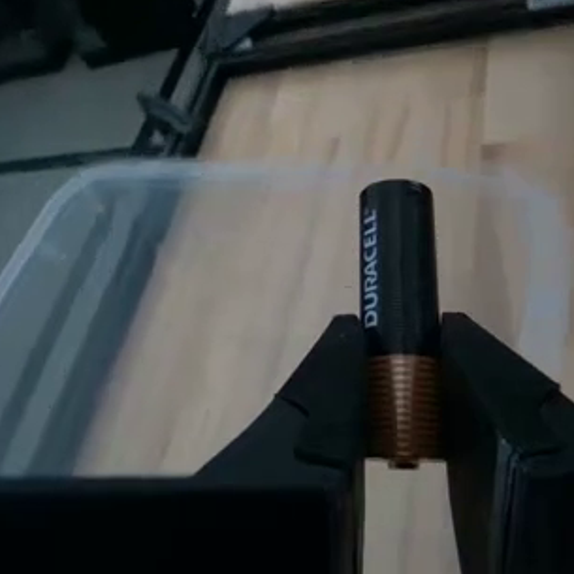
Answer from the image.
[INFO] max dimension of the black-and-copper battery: 5.0 cm
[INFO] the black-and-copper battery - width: 1.2 cm
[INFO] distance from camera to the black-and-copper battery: 10.2 cm
